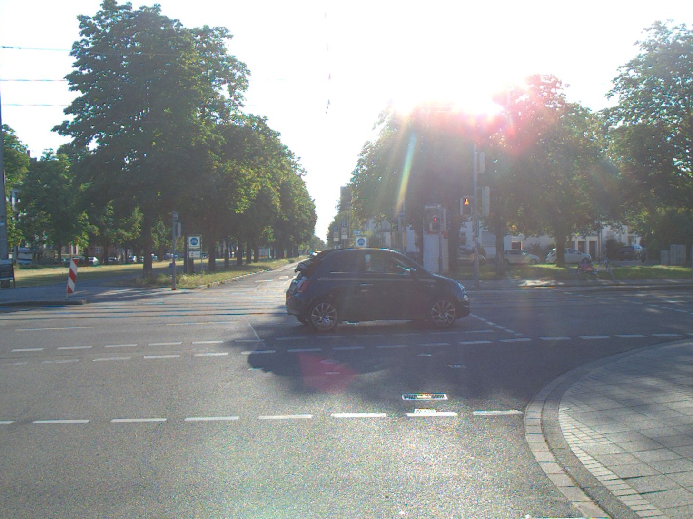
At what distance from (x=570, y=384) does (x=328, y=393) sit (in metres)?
2.81

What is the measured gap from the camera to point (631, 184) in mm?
37830

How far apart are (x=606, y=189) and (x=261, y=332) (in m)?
24.7

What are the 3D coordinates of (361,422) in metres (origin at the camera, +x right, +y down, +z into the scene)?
(0.14, 1.45, 7.19)

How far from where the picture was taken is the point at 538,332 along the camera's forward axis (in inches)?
524

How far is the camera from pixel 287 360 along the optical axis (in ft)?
35.9

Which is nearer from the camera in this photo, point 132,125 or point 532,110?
point 532,110

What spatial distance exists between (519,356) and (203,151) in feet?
96.9

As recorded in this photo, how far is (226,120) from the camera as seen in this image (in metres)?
49.6

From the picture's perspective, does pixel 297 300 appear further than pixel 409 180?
No

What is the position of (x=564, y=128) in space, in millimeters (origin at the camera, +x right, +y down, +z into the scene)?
(10455, -6001, 36701)

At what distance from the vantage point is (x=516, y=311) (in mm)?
17292

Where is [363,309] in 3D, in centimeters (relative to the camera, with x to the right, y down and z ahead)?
(32, 88, 1419)

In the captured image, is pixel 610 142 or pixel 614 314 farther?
pixel 610 142

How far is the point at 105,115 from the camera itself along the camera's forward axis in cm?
3603

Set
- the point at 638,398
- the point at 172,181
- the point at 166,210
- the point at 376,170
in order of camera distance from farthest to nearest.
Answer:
the point at 376,170 → the point at 166,210 → the point at 172,181 → the point at 638,398

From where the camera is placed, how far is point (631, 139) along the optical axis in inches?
1474

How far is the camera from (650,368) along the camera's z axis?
9283 mm

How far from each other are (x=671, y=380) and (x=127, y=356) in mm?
7463

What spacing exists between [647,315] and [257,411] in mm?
11059

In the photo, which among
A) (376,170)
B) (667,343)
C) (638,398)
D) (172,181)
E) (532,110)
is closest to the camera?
(638,398)

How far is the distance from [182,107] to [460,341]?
101 ft

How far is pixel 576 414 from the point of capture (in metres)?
7.23
